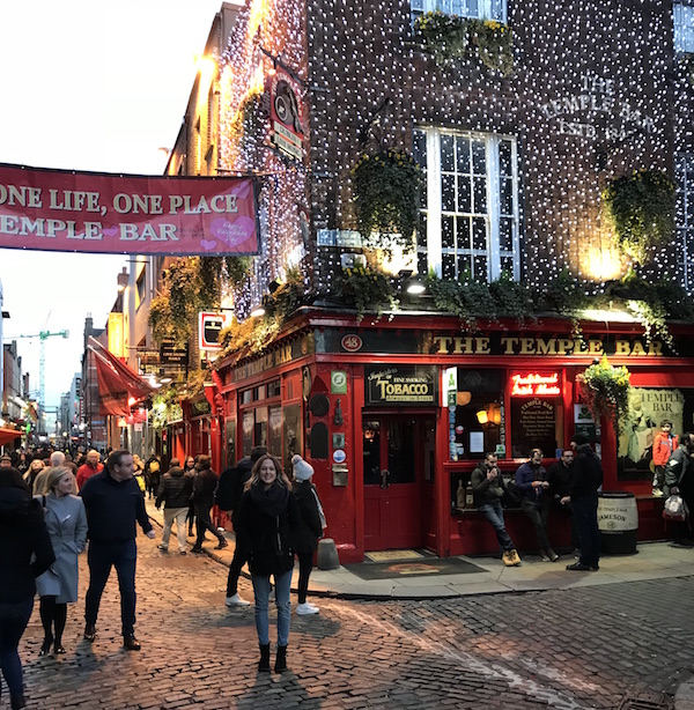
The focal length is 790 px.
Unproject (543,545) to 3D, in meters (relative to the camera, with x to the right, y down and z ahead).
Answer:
(3.11, 3.02, 12.58)

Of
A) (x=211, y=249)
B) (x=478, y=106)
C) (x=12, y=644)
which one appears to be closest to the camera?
(x=12, y=644)

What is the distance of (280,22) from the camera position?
14430 mm

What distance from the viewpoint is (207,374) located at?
21688 mm

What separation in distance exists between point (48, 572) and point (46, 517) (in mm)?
547

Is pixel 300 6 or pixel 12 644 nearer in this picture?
pixel 12 644

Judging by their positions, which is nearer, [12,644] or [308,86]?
[12,644]

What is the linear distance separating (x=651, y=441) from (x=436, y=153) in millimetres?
6487

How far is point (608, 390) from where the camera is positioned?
43.8 feet

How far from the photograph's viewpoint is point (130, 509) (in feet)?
25.8

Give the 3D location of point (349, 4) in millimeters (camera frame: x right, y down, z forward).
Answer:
(48, -5836, 13195)

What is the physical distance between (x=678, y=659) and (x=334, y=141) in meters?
9.02

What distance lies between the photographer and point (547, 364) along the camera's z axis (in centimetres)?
1379

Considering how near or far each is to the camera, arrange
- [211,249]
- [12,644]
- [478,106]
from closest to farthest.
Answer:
[12,644]
[211,249]
[478,106]

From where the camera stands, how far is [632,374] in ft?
47.1

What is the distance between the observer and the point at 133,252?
36.2 feet

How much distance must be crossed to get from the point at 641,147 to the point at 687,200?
149 cm

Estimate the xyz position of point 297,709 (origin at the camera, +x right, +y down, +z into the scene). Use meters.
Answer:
(-0.36, 2.60, 5.83)

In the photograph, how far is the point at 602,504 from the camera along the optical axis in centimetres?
1278

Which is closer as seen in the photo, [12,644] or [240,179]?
[12,644]

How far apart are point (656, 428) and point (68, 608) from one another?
10.4 meters

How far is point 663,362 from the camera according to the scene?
47.6 feet

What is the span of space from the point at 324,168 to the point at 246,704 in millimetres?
8891
